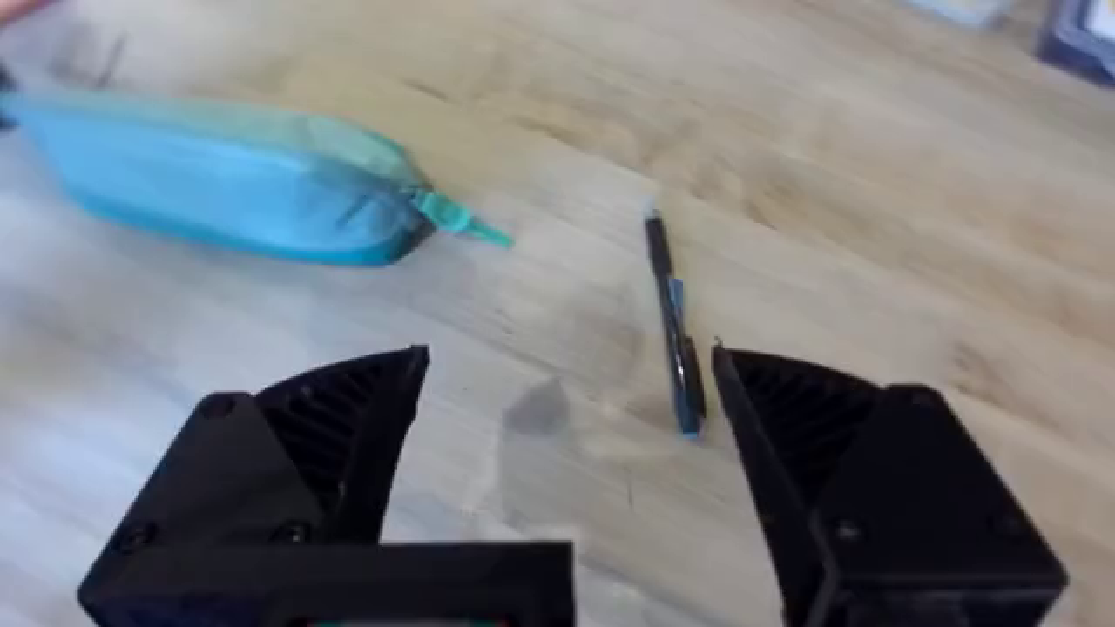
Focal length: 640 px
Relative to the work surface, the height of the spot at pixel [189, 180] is 7.7 centimetres.
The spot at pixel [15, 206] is 0.0 centimetres above the work surface.
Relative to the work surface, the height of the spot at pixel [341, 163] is 7.9 centimetres.
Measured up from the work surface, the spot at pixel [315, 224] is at 5.6 centimetres.
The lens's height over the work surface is 38.4 centimetres.
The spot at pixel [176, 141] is 9.4 centimetres above the work surface.
